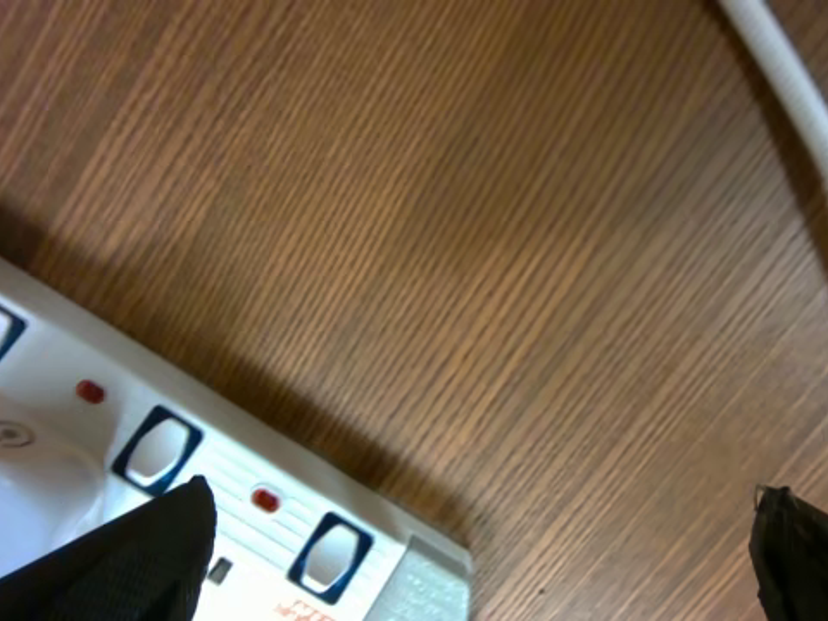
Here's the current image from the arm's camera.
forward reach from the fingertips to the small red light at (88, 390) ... 5.1 cm
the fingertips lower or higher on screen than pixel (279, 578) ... higher
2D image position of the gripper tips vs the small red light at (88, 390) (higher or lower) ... lower
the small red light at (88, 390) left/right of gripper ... left
